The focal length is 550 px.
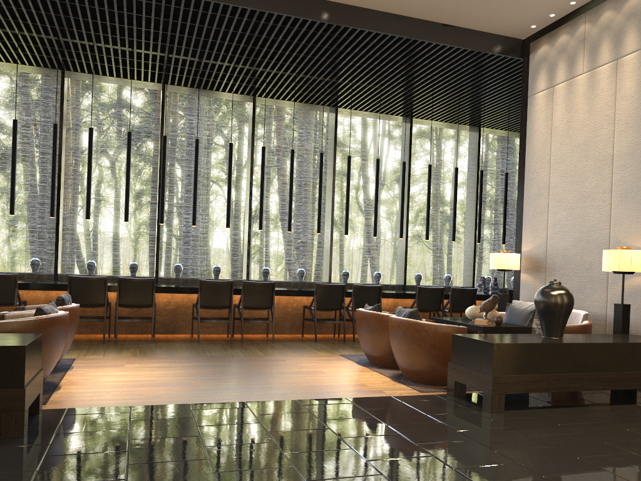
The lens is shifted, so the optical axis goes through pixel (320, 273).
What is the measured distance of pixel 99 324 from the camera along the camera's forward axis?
302 inches

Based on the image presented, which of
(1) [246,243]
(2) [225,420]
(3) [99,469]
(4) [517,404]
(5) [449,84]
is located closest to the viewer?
(3) [99,469]

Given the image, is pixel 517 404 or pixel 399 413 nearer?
pixel 399 413

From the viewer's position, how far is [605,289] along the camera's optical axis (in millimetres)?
5979

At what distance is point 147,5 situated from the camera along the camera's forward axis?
679cm

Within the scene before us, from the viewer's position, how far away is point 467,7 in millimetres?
6567

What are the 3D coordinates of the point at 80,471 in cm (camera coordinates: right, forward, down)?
(-115, 264, 95)

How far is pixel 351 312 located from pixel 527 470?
597 cm

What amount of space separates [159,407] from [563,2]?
6137 mm

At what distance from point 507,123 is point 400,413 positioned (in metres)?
8.28

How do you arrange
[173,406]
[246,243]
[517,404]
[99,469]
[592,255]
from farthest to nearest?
[246,243]
[592,255]
[517,404]
[173,406]
[99,469]

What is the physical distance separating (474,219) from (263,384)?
7355 millimetres

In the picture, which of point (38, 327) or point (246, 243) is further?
point (246, 243)

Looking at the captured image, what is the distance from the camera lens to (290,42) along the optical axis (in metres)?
7.73

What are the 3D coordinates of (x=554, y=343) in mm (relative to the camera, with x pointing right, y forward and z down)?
(1810, 4278, 541)

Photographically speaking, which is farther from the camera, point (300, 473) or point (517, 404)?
point (517, 404)

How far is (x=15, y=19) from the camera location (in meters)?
6.96

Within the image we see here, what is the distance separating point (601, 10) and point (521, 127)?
162 centimetres

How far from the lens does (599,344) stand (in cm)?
442

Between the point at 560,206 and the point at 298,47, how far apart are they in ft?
12.8

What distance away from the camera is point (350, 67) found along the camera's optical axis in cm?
808

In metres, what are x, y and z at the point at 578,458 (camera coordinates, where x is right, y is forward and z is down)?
(1.46, 3.14, 1.05)

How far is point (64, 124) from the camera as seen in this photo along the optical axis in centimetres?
876
